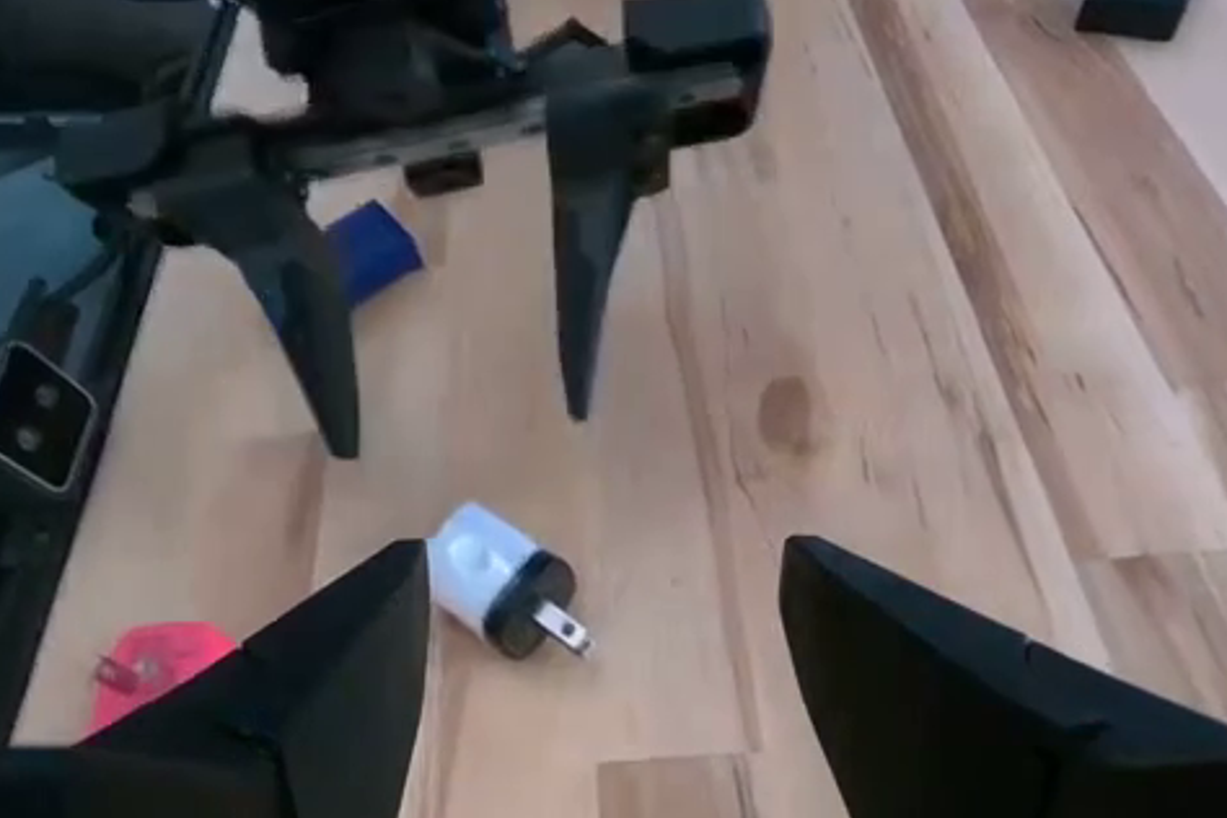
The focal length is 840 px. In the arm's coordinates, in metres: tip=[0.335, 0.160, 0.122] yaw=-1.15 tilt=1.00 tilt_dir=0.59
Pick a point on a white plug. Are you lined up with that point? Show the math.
White plug: at (493, 581)
Going straight down, the gripper lands at: (719, 787)
Offset right in the image ≈ -0.051 m
Offset up in the image ≈ 0.047 m
Image right, in the arm's axes = (cos(yaw), sin(yaw)) = (cos(-1.15), sin(-1.15)) = (0.408, -0.913)
Image up, in the arm's axes = (-sin(yaw), cos(yaw)) = (0.913, 0.408)
Move = offset right · image right + offset up · image up = -0.051 · (0.408, -0.913) + 0.047 · (0.913, 0.408) = (0.022, 0.066) m
Goal = tip + move = (0.335, 0.160) + (0.022, 0.066) = (0.357, 0.226) m
Length of the move = √(0.022² + 0.066²) = 0.070 m
Lined up (within 0.02 m)? 0.070 ≥ 0.02, so no
